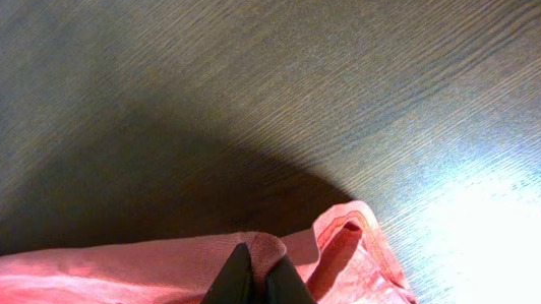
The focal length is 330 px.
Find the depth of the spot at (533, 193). 11.5 inches
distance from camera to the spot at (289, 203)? 12.5 inches
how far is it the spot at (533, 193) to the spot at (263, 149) 9.3 inches
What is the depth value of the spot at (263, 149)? 12.5 inches
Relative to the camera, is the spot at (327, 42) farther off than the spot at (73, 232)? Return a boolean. False
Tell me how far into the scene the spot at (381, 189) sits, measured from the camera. 12.1 inches
